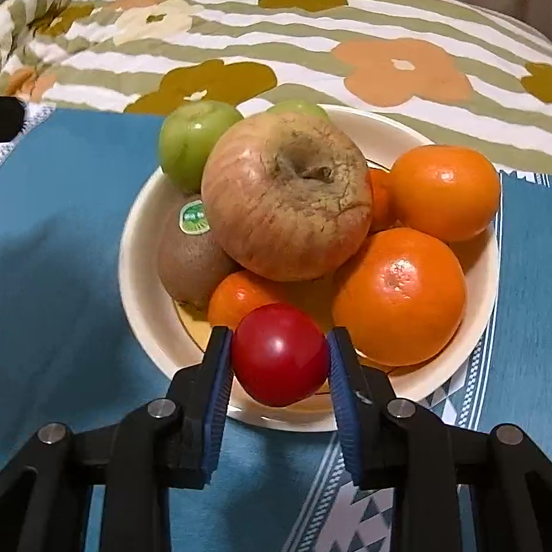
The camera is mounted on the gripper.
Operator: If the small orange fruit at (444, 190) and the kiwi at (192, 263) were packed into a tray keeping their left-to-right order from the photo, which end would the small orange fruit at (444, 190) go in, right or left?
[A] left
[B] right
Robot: B
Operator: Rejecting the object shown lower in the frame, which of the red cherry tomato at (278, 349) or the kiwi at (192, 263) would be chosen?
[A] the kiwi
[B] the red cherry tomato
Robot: A
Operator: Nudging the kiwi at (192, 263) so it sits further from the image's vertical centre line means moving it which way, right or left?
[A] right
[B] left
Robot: B
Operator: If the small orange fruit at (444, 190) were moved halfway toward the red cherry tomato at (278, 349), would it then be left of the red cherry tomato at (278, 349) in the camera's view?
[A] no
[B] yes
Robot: A
